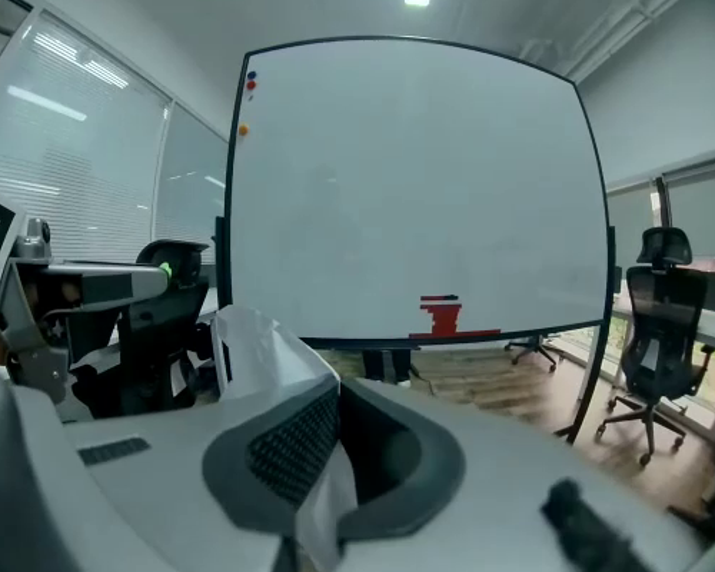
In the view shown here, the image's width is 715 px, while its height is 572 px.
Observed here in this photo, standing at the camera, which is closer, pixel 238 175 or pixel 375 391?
pixel 375 391

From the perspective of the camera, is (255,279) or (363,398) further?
(255,279)

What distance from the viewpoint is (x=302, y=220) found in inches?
19.03

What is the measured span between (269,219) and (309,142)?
22.0 cm

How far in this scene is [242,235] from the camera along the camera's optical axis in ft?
1.604

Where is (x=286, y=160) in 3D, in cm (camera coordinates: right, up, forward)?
(-17.3, 31.0, 46.6)

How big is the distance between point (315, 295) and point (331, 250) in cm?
11.2

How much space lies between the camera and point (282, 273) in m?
0.499

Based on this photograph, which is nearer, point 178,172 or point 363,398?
point 363,398

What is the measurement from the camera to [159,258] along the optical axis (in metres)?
0.575

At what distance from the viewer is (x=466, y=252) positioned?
489 millimetres

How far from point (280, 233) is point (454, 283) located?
0.432 m

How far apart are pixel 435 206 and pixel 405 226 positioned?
0.291 feet

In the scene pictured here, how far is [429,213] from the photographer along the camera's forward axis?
0.479 metres

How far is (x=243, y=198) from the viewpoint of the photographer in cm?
47.7

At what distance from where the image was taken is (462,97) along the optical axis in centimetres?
43.9

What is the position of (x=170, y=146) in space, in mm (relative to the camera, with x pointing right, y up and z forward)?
(-1486, 1111, 1163)
